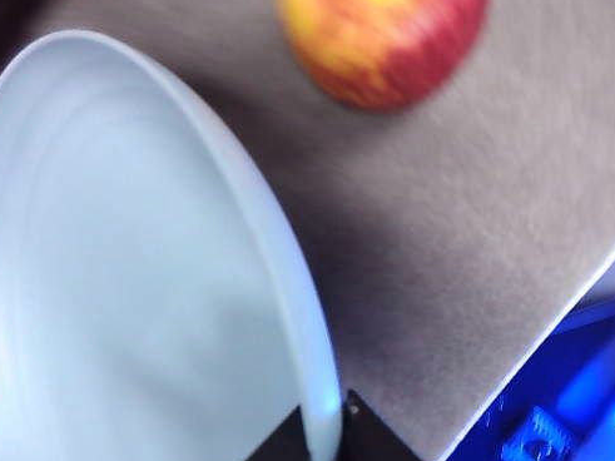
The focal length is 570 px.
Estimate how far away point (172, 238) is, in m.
0.170
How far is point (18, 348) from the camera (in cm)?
23.5
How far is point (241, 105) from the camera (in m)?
0.243
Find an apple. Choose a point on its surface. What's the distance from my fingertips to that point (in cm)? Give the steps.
Where the fingertips would meet: pixel (332, 410), depth ≈ 13.3 cm
Apple: pixel (380, 50), depth ≈ 18.7 cm
Forward = object depth − fingertip depth = 18.7 − 13.3 = 5.4 cm
Right of the fingertips ≈ 1.6 cm
Down from the fingertips ≈ -10.7 cm
Straight-line distance = √(forward² + right² + down²) = √(5.4² + 1.6² + (-10.7)²) = 12.1 cm
